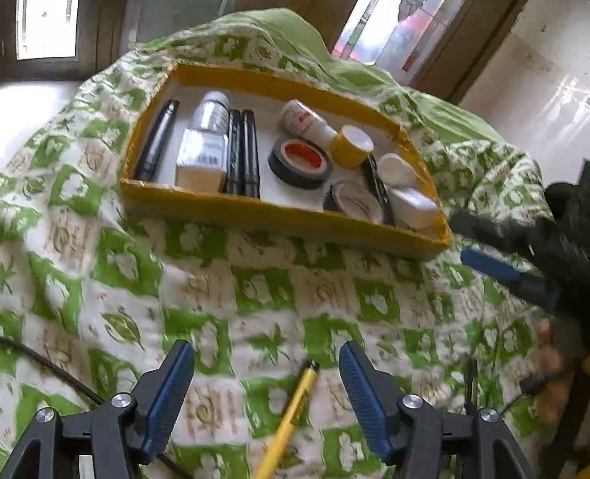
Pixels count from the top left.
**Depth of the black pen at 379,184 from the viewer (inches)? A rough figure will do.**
about 11 inches

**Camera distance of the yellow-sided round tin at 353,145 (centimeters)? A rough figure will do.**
about 28 centimeters

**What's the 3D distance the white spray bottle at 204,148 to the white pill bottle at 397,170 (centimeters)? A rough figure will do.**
about 19 centimeters

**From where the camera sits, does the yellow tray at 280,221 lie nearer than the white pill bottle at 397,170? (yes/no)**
yes

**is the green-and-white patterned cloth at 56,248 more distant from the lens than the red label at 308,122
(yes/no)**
no

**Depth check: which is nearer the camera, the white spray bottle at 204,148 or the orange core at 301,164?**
the white spray bottle

